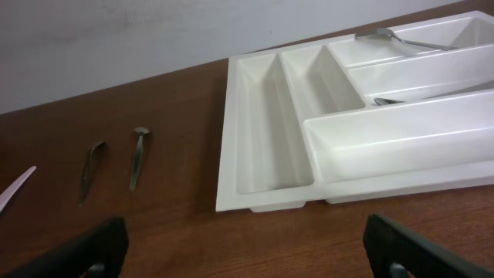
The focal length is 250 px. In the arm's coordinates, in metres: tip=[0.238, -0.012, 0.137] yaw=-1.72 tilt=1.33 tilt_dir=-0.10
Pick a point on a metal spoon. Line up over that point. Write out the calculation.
Metal spoon: pixel (141, 130)
Spot straight below the gripper: below the image
Gap right in the image: about -0.203 m
Gap up in the image: about 0.270 m
Image right, in the arm's axes = (cos(yaw), sin(yaw)) = (cos(-1.72), sin(-1.72)) = (-0.149, -0.989)
Image up, in the arm's axes = (-sin(yaw), cos(yaw)) = (0.989, -0.149)
Move = gap right * image right + gap up * image up = -0.203 * (-0.149, -0.989) + 0.270 * (0.989, -0.149) = (0.297, 0.161) m
New position = tip + move = (0.238, -0.012) + (0.297, 0.161) = (0.535, 0.149) m
Distance to move = sqrt(0.297^2 + 0.161^2) = 0.338 m
Lined up before moving (within 0.02 m)? 0.338 >= 0.02, so no
